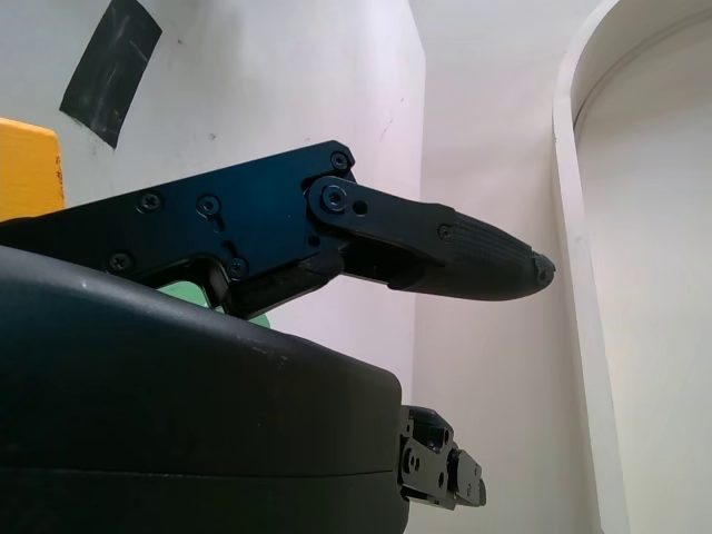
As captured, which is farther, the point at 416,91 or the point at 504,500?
the point at 416,91

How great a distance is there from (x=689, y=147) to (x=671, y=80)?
0.150 metres

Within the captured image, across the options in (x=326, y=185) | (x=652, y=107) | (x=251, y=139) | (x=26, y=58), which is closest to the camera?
(x=326, y=185)

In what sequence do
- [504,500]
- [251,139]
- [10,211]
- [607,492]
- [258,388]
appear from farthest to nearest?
1. [504,500]
2. [607,492]
3. [251,139]
4. [10,211]
5. [258,388]

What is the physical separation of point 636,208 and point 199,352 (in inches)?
34.18

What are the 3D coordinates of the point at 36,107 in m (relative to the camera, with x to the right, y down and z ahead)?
(-0.138, -0.067, 0.181)

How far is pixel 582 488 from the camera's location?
0.612 m

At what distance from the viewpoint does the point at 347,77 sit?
51.8cm

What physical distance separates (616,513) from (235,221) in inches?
23.53

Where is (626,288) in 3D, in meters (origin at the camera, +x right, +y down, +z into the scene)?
(0.436, 0.035, 0.724)

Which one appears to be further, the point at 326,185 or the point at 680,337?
the point at 680,337

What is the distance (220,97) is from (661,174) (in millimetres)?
783

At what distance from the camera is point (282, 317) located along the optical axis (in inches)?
13.80

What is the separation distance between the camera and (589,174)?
810 mm

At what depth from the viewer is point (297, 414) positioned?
72 mm

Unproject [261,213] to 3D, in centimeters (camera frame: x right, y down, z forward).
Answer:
(-2.1, -1.1, 9.1)

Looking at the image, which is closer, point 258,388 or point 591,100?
point 258,388

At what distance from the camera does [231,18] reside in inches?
12.34

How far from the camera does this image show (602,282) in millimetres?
740

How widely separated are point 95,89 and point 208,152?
81 mm

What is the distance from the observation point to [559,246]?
0.756 meters

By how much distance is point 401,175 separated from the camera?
69.8cm

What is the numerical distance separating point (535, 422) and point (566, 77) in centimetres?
58.3
